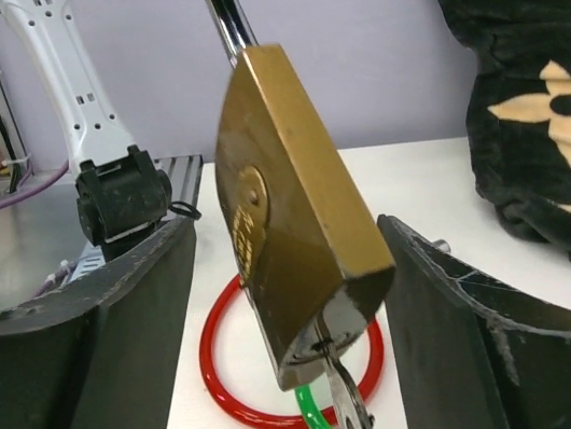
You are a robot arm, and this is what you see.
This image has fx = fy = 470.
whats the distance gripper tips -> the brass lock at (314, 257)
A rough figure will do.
8 cm

